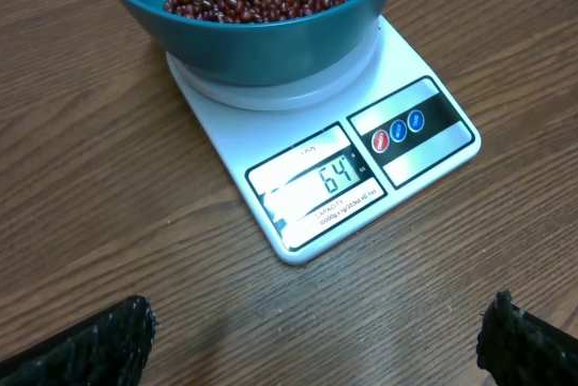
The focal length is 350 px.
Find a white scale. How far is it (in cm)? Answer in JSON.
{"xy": [337, 140], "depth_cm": 21.4}
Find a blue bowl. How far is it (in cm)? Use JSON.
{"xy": [269, 54], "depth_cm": 16.0}
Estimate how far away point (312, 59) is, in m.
0.177
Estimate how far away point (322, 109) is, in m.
0.220
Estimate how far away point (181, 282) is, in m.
0.200
